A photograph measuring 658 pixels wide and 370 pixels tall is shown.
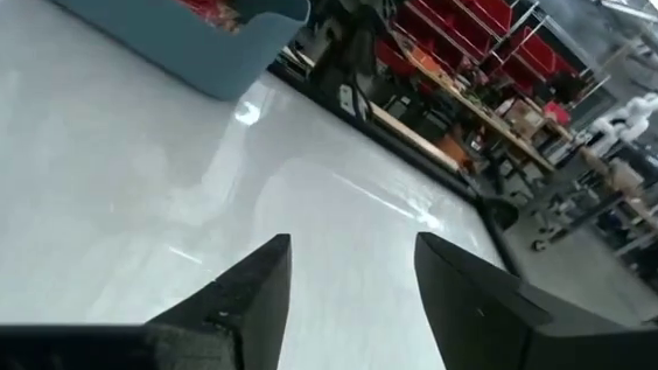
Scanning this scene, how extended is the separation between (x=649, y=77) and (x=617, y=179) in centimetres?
206.5

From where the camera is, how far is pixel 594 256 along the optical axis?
174.87 inches

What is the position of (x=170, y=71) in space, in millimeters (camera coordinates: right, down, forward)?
(-158, -113, 369)

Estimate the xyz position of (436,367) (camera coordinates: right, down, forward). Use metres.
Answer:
(0.090, 0.153, 0.320)

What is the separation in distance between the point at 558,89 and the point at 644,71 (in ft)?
3.914

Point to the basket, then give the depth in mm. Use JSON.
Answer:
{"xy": [193, 51], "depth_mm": 348}

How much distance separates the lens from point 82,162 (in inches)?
9.50

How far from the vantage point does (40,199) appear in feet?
0.684

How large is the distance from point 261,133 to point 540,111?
11.461ft

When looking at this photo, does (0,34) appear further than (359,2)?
No

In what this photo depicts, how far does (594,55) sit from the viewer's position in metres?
4.234

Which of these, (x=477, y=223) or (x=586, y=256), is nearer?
(x=477, y=223)

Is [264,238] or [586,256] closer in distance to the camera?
[264,238]

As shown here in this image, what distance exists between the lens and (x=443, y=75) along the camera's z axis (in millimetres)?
2981

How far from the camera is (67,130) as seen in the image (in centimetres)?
25.2

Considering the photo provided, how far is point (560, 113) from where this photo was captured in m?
3.631

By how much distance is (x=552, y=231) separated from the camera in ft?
11.857

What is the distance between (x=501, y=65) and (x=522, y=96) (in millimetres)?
643
